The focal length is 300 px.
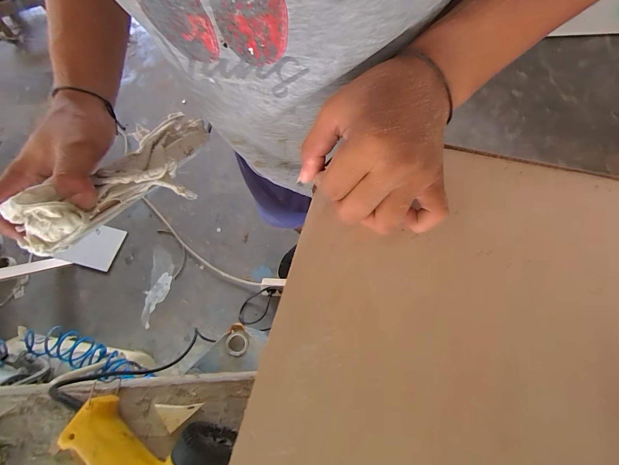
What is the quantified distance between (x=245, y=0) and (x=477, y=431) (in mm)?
291

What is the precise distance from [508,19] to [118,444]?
48.6 cm

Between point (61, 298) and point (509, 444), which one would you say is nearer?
point (509, 444)

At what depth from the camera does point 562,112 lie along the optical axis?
1487 mm

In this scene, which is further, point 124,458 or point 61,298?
point 61,298

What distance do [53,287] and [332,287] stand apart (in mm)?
1485

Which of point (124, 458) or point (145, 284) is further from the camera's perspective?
point (145, 284)

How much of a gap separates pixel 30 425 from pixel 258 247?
960 millimetres

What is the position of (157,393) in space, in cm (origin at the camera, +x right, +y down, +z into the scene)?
(-17.6, 18.6, 34.8)

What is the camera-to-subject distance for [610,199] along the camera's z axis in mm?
228

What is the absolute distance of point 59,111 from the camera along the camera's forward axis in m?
0.256

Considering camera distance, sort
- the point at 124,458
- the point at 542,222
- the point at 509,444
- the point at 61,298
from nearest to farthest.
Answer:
the point at 509,444, the point at 542,222, the point at 124,458, the point at 61,298

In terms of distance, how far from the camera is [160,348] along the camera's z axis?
3.760ft

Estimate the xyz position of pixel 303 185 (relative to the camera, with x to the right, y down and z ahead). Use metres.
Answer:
(-0.007, -0.056, 0.357)

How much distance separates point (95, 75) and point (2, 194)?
0.131 metres

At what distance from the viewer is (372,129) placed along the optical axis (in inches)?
6.94

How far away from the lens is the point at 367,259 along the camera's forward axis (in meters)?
0.218

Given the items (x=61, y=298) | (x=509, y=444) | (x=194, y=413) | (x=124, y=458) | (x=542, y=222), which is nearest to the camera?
(x=509, y=444)

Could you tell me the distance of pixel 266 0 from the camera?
170 mm

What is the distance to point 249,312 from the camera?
119.0cm

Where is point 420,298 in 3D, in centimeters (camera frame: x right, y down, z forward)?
(7.8, 4.6, 21.0)

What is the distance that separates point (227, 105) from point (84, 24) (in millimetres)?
150

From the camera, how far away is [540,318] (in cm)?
20.2
